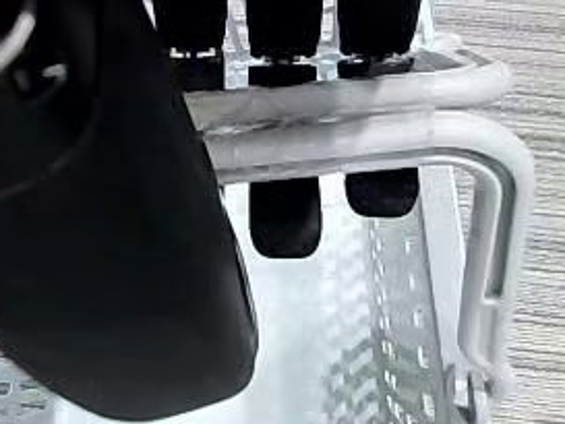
Query: For the surface at (359, 412) and the surface at (274, 98), whose distance to the camera is larger?
Result: The surface at (359, 412).
Query: For the surface at (559, 400) and the surface at (61, 373), whose distance to the camera is larger?
Result: The surface at (559, 400).
Query: For the surface at (563, 168) and the surface at (210, 313), whose distance to the camera is larger?
Result: The surface at (563, 168).
Query: How far is the surface at (394, 58) from me, looking through this camera?
Result: Around 11.3 cm.
